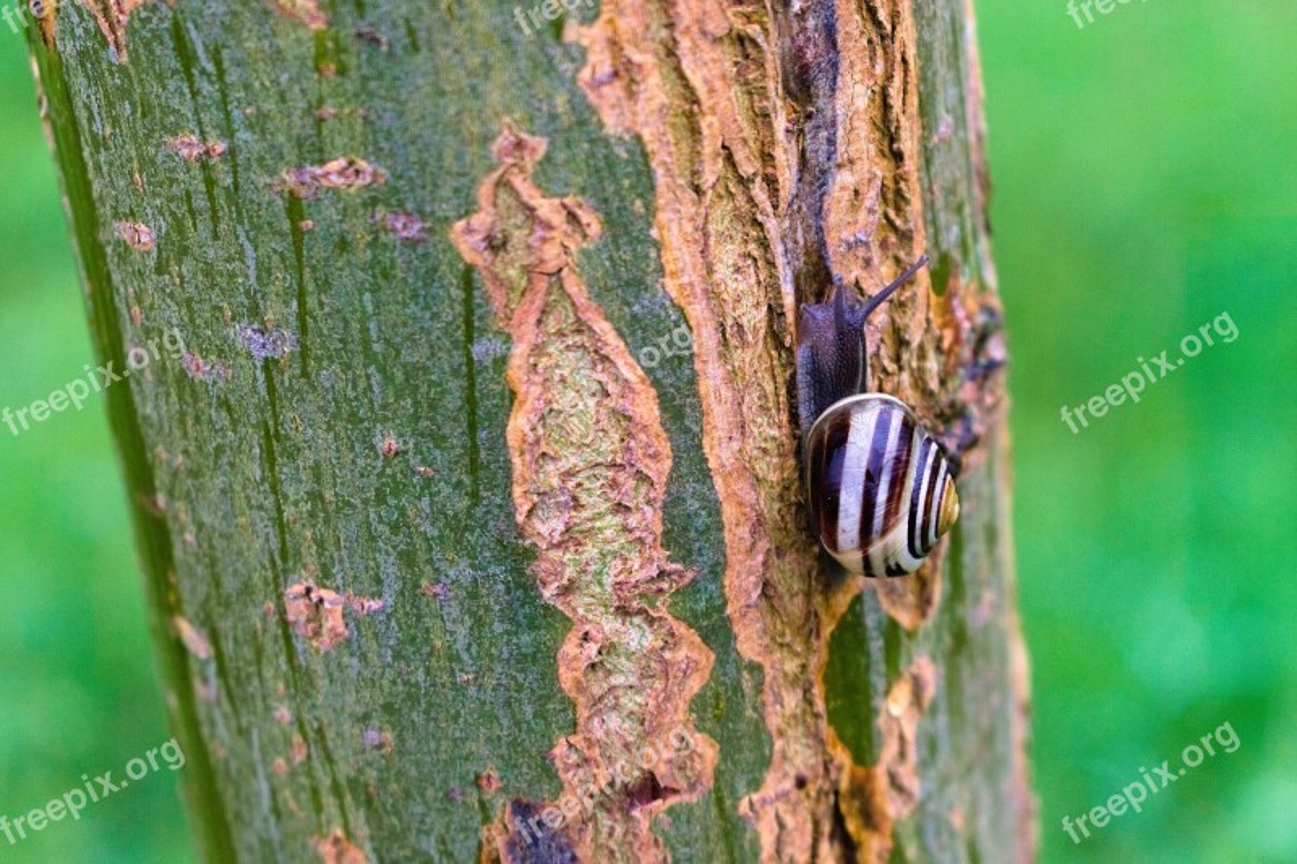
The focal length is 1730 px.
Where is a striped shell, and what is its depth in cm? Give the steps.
Position in the image: (877, 485)
Opposite edges: (853, 396), (902, 574)
Size in the image = √((902 - 853)² + (574 - 396)²) = 185 px
Actual size ≈ 2.0 cm
Distance from the camera = focal length · actual size / size in the image = 1730 · 2.0 / 185 = 18.7 cm
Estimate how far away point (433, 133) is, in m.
0.15
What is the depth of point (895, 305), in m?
0.19
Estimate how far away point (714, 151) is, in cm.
16.4
